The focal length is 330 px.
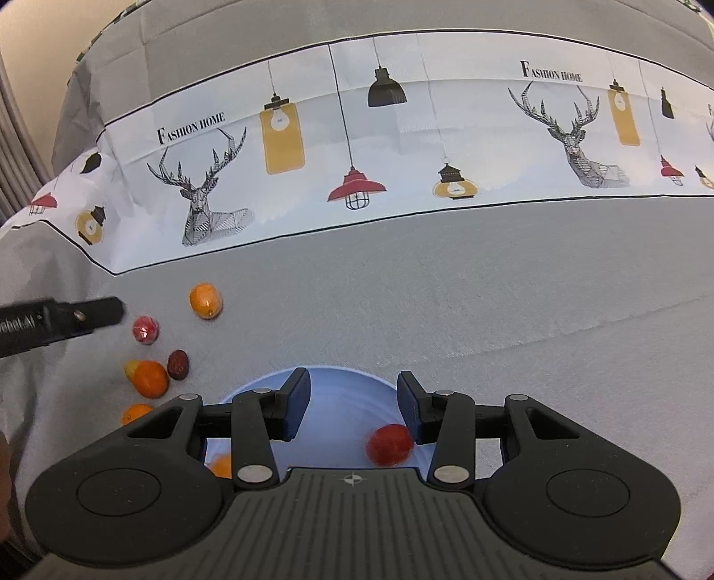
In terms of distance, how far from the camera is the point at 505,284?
304 mm

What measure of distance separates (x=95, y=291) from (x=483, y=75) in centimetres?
69.0

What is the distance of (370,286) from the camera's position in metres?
0.334

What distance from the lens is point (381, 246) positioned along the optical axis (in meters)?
0.372

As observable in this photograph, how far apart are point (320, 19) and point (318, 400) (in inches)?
20.49

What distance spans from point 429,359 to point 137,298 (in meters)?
0.386

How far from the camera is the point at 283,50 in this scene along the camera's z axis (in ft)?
1.312

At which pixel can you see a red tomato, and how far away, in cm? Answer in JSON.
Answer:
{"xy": [389, 444], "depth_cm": 19.9}

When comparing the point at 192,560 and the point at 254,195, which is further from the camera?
the point at 254,195

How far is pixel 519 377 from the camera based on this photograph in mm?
237

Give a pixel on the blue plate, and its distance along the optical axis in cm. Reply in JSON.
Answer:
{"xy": [339, 379], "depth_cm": 24.4}

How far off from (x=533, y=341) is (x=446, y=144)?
31.9cm

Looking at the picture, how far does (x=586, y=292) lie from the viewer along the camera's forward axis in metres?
0.276

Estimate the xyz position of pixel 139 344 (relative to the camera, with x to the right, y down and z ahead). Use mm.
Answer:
(-254, 54, 332)

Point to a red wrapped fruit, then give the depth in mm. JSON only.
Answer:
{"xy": [145, 329], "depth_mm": 319}

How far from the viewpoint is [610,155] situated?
1.336ft

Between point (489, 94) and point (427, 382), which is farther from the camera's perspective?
point (489, 94)

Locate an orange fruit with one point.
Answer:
[222, 465]

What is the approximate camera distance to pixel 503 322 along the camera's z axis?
27.6cm

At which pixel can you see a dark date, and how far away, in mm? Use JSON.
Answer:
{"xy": [179, 364], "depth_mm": 289}

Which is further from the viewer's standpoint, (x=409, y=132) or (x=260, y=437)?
(x=409, y=132)

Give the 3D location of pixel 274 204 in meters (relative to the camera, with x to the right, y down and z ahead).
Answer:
(-0.116, -0.137, 0.461)
